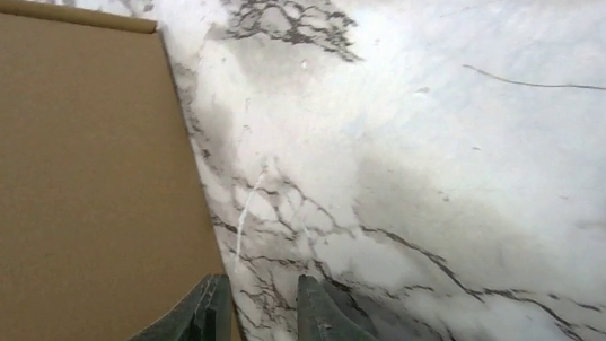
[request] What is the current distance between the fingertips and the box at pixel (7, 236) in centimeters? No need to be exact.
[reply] 8
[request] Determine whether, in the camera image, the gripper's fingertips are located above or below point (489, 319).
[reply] above
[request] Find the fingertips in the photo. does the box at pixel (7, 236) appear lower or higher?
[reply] higher
